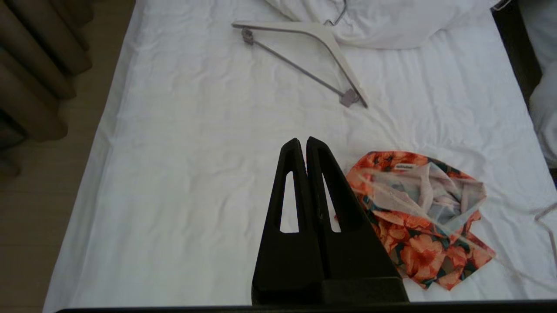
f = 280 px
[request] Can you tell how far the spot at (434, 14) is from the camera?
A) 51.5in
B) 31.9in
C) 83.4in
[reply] B) 31.9in
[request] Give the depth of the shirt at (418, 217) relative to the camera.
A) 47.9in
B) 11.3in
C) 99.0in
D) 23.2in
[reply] D) 23.2in
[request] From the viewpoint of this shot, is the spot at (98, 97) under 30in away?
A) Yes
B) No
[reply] B) No
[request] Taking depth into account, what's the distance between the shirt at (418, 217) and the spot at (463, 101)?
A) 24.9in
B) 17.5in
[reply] B) 17.5in
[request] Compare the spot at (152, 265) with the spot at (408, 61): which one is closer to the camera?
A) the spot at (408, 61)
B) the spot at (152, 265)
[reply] B) the spot at (152, 265)
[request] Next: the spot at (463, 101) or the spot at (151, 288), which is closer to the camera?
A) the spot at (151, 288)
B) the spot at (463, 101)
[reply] A) the spot at (151, 288)
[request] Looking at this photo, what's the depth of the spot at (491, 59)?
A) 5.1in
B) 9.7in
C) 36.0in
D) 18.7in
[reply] C) 36.0in
